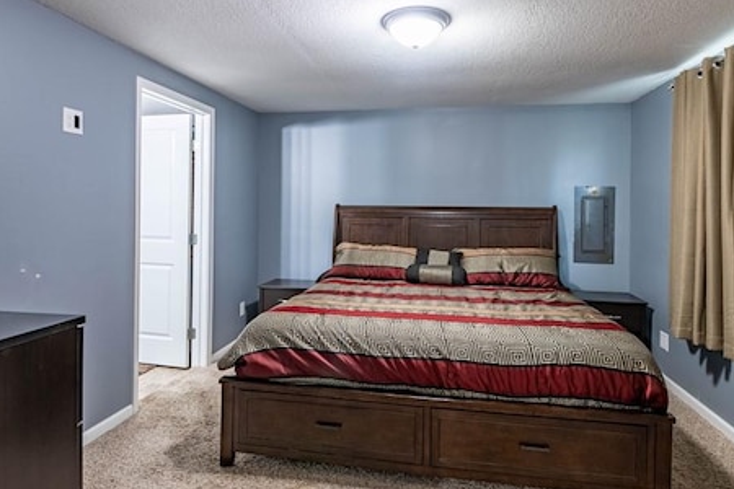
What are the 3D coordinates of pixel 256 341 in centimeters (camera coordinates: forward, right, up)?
(243, -54, -47)

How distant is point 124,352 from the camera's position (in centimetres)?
298

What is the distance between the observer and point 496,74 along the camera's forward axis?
3392mm

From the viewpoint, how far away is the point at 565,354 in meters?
2.17

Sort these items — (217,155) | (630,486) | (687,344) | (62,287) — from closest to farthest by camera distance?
(630,486) → (62,287) → (687,344) → (217,155)

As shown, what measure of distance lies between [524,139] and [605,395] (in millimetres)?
2812

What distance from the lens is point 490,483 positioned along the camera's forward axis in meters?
2.36

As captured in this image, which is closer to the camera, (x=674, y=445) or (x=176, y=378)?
(x=674, y=445)

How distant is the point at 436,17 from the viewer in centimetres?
228

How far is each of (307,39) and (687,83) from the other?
236 centimetres

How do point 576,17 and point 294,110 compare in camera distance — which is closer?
point 576,17

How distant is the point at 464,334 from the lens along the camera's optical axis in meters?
2.30

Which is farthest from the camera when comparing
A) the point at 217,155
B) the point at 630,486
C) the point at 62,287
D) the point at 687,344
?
the point at 217,155

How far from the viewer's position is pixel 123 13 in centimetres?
234

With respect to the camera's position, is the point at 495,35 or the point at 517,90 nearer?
the point at 495,35

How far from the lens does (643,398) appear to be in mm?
2103

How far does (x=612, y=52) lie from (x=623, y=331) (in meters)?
1.67

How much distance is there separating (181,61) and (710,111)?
3.17 m

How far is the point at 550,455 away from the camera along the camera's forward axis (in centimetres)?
217

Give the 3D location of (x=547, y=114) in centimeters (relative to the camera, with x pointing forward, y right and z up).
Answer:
(436, 161, 117)

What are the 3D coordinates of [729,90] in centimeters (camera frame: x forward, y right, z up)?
(253, 188, 80)

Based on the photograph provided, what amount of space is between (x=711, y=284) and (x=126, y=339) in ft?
11.1

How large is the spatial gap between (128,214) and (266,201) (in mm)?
1998
